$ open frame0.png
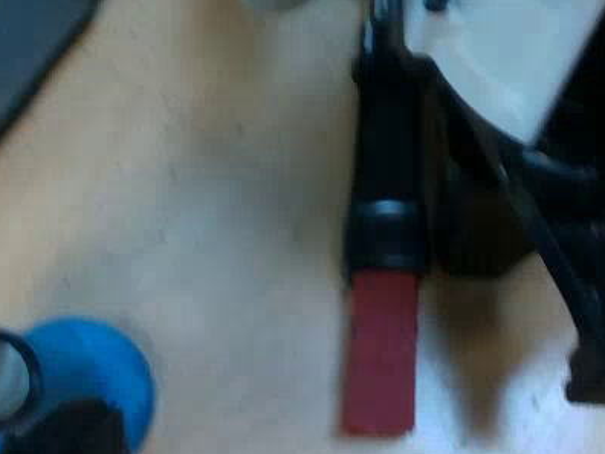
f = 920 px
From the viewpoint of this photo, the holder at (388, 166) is 28.0 cm away.
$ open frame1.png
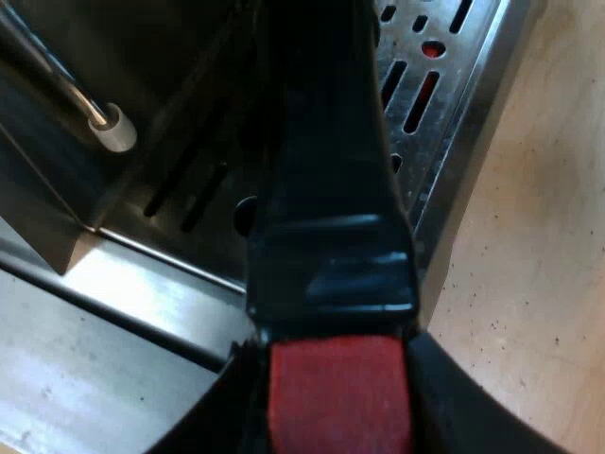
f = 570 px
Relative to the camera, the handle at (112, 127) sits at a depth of 19.8 cm.
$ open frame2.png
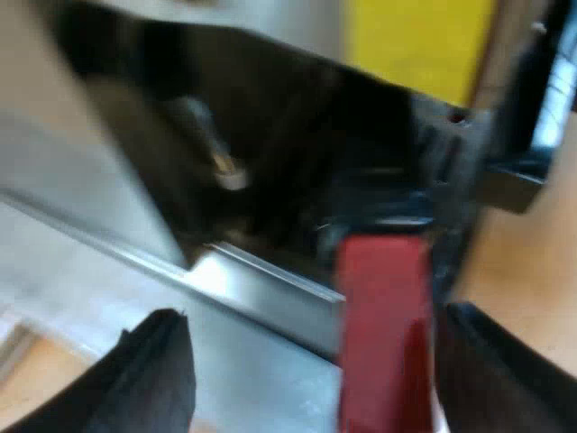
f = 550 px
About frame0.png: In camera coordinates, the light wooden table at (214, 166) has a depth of 30.7 cm.
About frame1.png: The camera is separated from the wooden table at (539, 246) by 27.8 cm.
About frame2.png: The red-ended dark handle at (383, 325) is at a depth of 12.5 cm.
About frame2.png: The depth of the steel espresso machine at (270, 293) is 27.2 cm.
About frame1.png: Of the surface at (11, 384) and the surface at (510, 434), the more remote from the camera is the surface at (11, 384).
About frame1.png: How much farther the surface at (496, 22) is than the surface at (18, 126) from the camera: 9.3 cm.
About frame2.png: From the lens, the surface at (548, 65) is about 18.7 cm away.
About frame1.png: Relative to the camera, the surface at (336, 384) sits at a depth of 8.1 cm.
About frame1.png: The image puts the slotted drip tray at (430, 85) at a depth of 25.2 cm.
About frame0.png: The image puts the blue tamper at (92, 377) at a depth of 26.2 cm.
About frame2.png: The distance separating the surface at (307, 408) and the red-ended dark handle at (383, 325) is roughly 13.8 cm.
